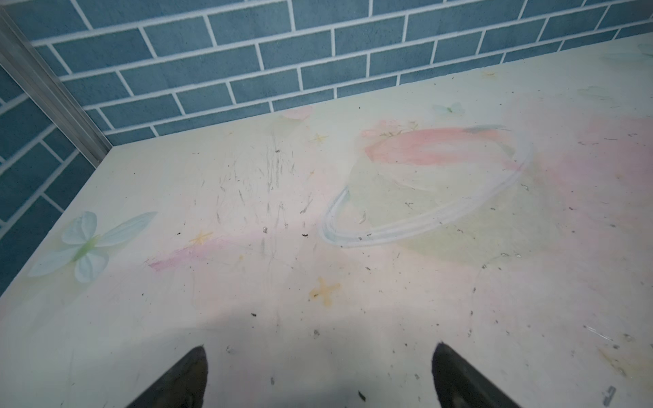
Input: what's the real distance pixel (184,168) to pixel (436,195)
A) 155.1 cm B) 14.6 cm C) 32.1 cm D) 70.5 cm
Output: C) 32.1 cm
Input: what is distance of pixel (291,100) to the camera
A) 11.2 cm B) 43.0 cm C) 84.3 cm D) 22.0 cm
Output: B) 43.0 cm
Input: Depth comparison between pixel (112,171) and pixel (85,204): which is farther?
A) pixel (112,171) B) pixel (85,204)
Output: A) pixel (112,171)
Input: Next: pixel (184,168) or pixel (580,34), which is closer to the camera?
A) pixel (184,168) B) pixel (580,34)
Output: A) pixel (184,168)
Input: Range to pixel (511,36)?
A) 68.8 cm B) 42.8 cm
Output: B) 42.8 cm
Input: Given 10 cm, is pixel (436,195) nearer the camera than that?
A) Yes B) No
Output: B) No
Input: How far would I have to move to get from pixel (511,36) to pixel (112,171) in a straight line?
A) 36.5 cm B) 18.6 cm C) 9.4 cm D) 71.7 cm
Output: D) 71.7 cm
